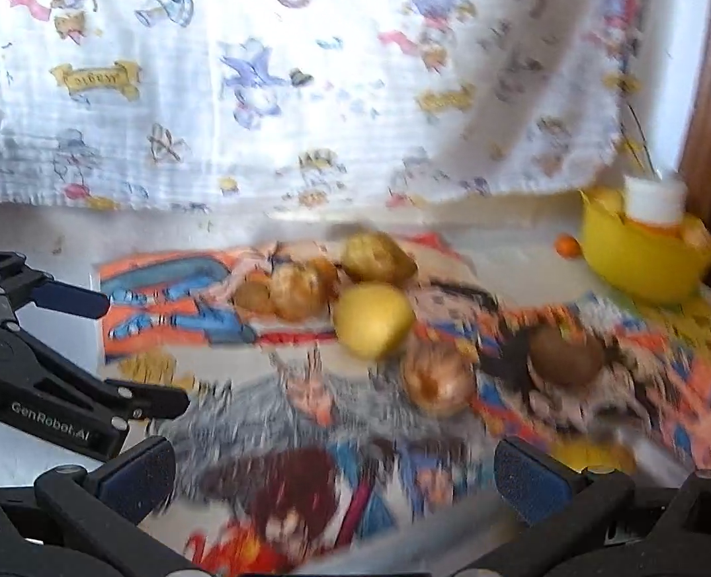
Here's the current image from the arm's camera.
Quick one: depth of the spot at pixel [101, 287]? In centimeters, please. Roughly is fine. 40 centimeters
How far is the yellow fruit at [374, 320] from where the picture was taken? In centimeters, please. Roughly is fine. 36 centimeters
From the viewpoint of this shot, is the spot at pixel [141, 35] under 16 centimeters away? no
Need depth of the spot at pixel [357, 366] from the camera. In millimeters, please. 369 millimeters
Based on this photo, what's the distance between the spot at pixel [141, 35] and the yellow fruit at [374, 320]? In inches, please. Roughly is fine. 11 inches
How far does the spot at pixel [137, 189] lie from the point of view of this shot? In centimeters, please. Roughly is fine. 39 centimeters
